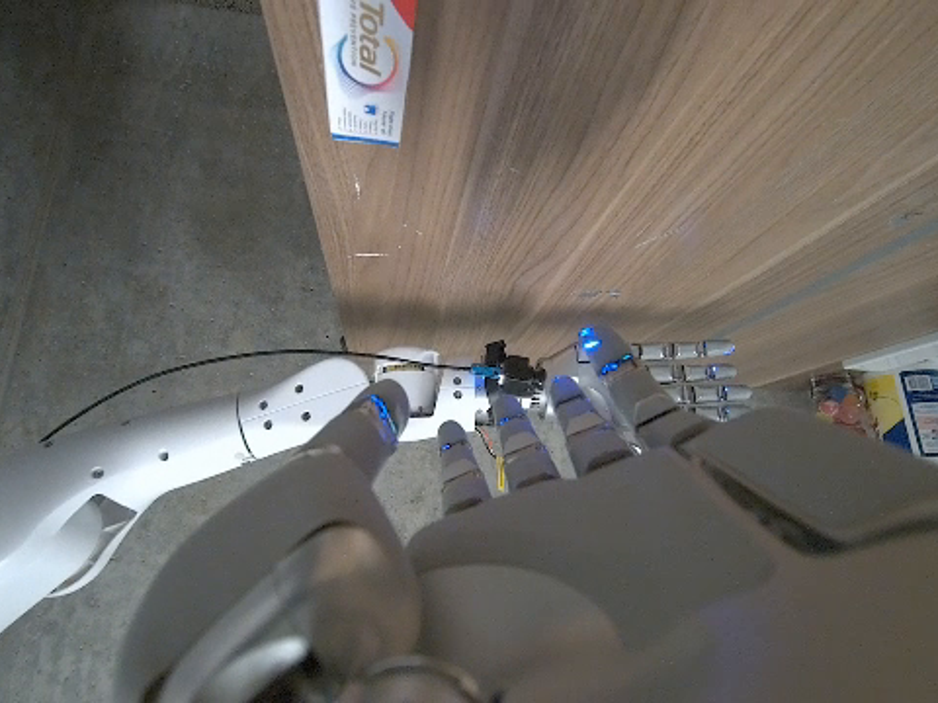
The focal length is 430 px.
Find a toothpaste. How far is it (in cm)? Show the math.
Pixel: (356, 75)
Endpoints: (325, 73), (407, 73)
Size in pixels = 407 - 325 = 82 px
Actual size ≈ 3.4 cm
Depth = focal length × actual size / size in pixels = 430 × 3.4 / 82 = 17.8 cm
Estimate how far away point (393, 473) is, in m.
0.866
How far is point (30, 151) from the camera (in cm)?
87.8
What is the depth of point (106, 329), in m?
0.833
